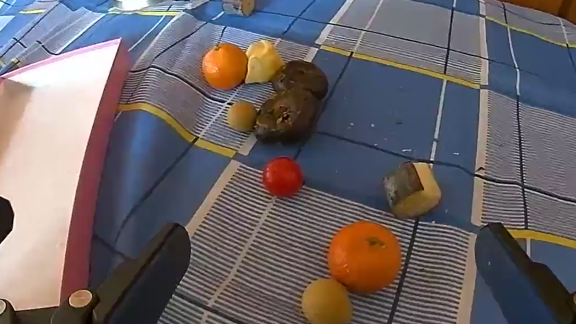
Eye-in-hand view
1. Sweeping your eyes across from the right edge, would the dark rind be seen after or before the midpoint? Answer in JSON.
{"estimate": "before"}
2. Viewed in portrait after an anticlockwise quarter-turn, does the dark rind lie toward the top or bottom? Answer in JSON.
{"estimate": "top"}
